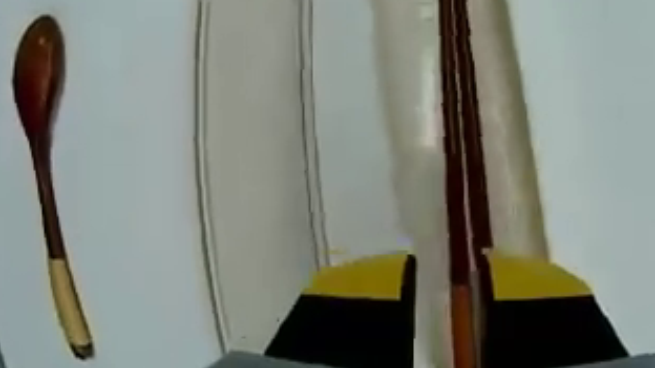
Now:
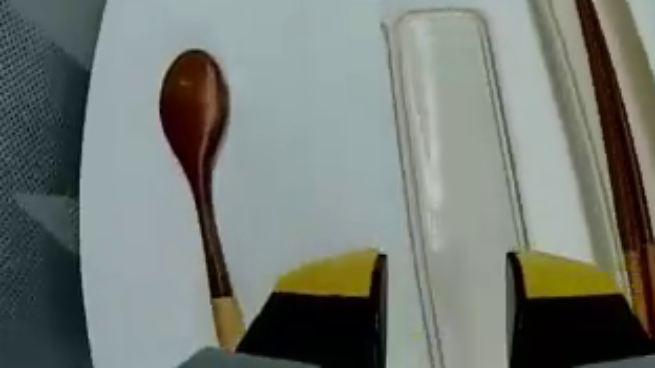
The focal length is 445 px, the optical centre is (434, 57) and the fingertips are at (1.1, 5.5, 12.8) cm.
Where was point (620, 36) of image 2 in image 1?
out of view
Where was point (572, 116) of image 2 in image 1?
[395, 75]
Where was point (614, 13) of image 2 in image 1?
out of view
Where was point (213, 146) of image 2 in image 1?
[48, 111]
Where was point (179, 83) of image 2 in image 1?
[27, 50]
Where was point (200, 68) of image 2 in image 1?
[44, 35]
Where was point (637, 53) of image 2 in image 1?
[499, 5]
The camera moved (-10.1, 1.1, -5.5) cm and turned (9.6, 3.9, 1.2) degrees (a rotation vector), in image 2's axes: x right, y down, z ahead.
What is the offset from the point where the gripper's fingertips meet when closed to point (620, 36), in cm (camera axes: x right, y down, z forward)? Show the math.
In image 1: out of view, so can't triangulate
Estimated depth ~ 24.3 cm
Right of the camera ~ 10.8 cm
Down from the camera ~ -1.2 cm
Offset = (right, down, depth) - fingertips = (10.8, -1.2, 24.3) - (1.1, 5.5, 12.8) = (9.7, -6.7, 11.5) cm
Between the fingers? no
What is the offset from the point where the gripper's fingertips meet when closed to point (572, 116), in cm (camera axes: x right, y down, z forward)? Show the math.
In image 1: (395, 75)
Lens distortion: small
With the camera's turn undone = (395, 75) rotated by (-9.6, -3.9, -1.2) degrees = (364, 153)
Shift in x = 364 - 572 = -208 px
Pixels from centre = 364 - 434 = -70 px
Depth = (focal length * move right - pixels from centre * move ahead) / shift = (445 * (-10.1) - (-70) * (-5.5)) / (-208) = (-4494.5 - 385) / (-208) = -4879.5 / (-208) = 23.5 cm
Right of the camera ~ 7.6 cm
Down from the camera ~ 3.3 cm
Offset = (right, down, depth) - fingertips = (7.6, 3.3, 23.5) - (1.1, 5.5, 12.8) = (6.5, -2.2, 10.7) cm
Between the fingers? no
